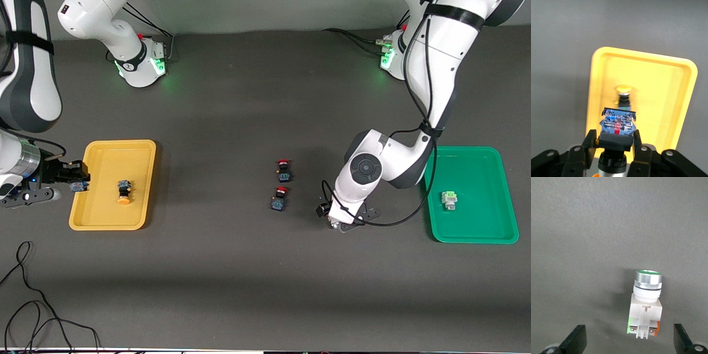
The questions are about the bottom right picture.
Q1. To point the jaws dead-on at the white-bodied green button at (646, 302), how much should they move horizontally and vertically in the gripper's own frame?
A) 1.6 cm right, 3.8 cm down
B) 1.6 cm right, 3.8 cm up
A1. B

